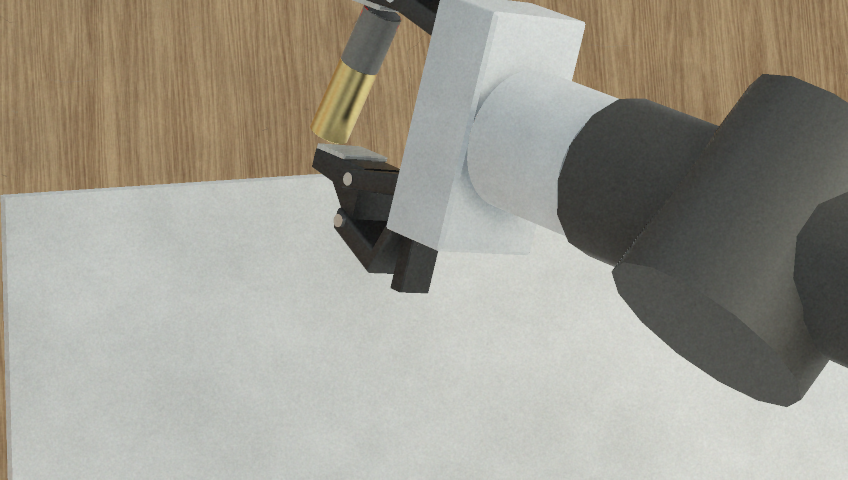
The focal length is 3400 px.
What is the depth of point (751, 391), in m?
1.06
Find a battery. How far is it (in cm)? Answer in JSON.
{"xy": [355, 74], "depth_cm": 118.7}
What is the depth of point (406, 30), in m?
2.17
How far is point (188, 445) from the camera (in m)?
1.24
